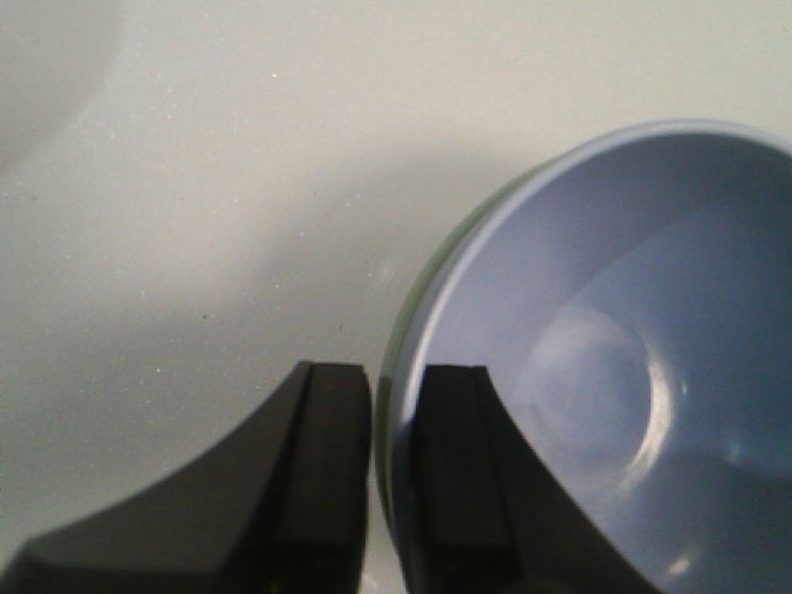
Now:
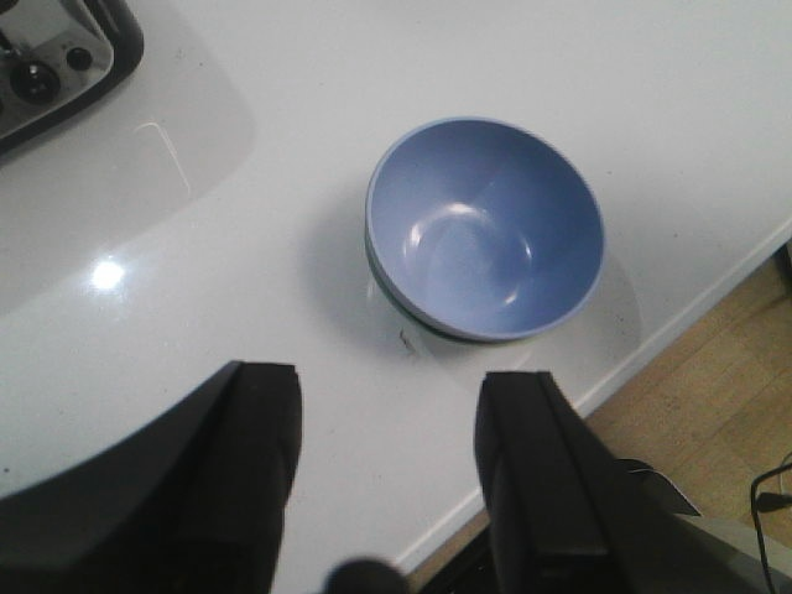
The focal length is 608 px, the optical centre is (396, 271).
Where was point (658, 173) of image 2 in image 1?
out of view
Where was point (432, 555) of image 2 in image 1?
out of view
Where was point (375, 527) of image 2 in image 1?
out of view
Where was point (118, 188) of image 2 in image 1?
out of view
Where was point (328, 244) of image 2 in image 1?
[273, 323]
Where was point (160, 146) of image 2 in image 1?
out of view
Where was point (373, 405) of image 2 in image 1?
out of view
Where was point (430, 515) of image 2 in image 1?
out of view
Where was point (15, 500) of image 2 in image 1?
on the gripper
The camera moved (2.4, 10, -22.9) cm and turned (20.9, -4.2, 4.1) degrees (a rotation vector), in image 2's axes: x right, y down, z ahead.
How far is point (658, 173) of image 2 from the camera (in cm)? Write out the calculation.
Match in image 1: out of view, so can't triangulate
Estimated depth ~ 42.1 cm
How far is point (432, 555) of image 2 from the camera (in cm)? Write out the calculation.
Match in image 1: out of view, so can't triangulate
Estimated depth ~ 33.1 cm
